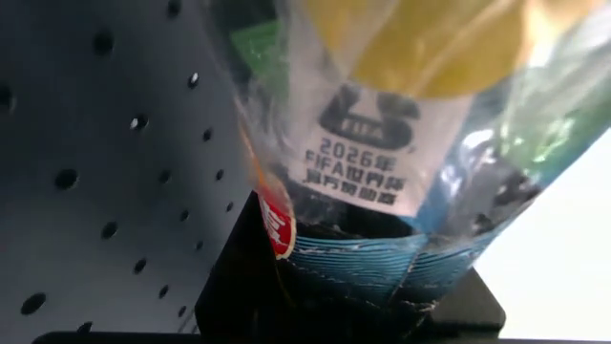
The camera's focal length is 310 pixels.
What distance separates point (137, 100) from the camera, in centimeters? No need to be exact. 9 centimeters or so.
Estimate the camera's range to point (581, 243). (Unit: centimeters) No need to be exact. Looks like 28 centimeters.
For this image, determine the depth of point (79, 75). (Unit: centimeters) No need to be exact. The camera is 8 centimeters from point (79, 75).
